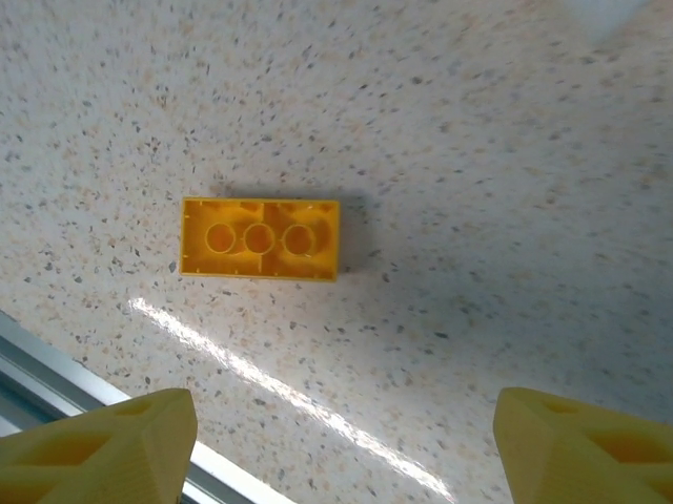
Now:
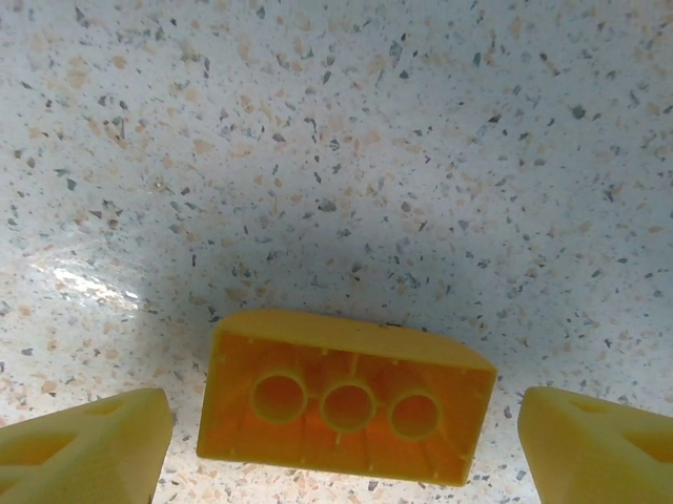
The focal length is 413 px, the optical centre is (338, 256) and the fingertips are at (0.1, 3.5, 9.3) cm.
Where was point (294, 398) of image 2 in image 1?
[229, 237]
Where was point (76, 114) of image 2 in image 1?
[144, 95]
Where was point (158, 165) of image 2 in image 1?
[180, 118]
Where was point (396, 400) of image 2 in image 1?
[286, 231]
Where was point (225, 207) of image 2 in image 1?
[212, 140]
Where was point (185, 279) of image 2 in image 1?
[188, 181]
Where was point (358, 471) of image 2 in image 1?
[267, 276]
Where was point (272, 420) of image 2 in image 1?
[218, 251]
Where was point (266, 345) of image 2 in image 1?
[210, 206]
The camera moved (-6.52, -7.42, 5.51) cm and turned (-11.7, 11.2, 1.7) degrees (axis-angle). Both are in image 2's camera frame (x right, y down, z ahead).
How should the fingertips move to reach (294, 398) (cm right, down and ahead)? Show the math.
Same point in image 1: (229, 237)
Lens distortion: small
Without the rotation = (229, 237) rotated by (11.7, -11.2, -1.7) degrees = (129, 150)
Shift in y = 150 - 398 = -248 px
Pixels from centre = 150 - 256 = -106 px
Depth = (focal length × move down - pixels from centre × move ahead) / shift = (413 × (-7.42) - (-106) × 5.51) / (-248) = (-3064.46 - (-584.06)) / (-248) = -2480.4 / (-248) = 10.0 cm
Right of the camera = (x - centre x) × depth / focal length = (294 - 338) × 10.0 / 413 = -1.1 cm
Down from the camera = (y - centre y) × depth / focal length = (398 - 256) × 10.0 / 413 = 3.4 cm
Offset = (right, down, depth) - fingertips = (-1.1, 3.4, 10.0) - (0.1, 3.5, 9.3) = (-1.2, -0.1, 0.7) cm
Between the fingers? maybe
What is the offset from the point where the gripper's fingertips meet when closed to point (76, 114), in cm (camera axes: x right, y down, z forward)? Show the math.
Same point in image 1: (144, 95)
Lens distortion: small
Without the rotation = (144, 95) rotated by (11.7, -11.2, -1.7) degrees = (-6, -35)
Shift in y = -35 - 114 = -149 px
Pixels from centre = -35 - 256 = -291 px
Depth = (focal length × move down - pixels from centre × move ahead) / shift = (413 × (-7.42) - (-291) × 5.51) / (-149) = (-3064.46 - (-1603.41)) / (-149) = -1461.05 / (-149) = 9.8 cm
Right of the camera = (x - centre x) × depth / focal length = (76 - 338) × 9.8 / 413 = -6.2 cm
Down from the camera = (y - centre y) × depth / focal length = (114 - 256) × 9.8 / 413 = -3.4 cm
Offset = (right, down, depth) - fingertips = (-6.2, -3.4, 9.8) - (0.1, 3.5, 9.3) = (-6.3, -6.9, 0.5) cm
Between the fingers? no
